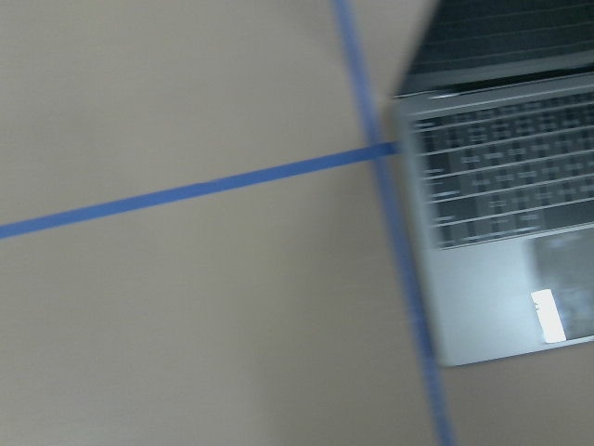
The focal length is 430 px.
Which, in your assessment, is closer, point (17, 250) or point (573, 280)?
point (17, 250)

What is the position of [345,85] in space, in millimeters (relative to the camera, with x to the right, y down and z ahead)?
(38, -109, 335)

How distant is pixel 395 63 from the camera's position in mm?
337

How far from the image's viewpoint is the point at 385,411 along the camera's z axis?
13.56 inches

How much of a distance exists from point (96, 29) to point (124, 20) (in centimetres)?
2.2

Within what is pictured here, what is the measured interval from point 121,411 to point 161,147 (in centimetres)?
20.5

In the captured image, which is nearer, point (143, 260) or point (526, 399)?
point (143, 260)

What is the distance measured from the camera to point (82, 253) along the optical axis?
1.067 ft

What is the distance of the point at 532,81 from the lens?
34.2 centimetres

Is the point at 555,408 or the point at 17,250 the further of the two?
the point at 555,408

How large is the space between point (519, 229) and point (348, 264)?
139 mm

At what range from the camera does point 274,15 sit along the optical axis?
1.080ft

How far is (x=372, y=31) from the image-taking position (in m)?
0.34

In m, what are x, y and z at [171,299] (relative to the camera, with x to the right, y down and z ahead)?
(-0.096, 0.057, 0.331)

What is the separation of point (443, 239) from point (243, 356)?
18.1cm

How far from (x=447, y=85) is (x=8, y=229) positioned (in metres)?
0.35

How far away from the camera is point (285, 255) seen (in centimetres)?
33.6

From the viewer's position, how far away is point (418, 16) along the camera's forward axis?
0.34 m

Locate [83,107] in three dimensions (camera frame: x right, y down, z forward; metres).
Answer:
(-0.160, -0.088, 0.322)

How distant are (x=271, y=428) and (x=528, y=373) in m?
0.21

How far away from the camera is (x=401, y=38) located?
337mm
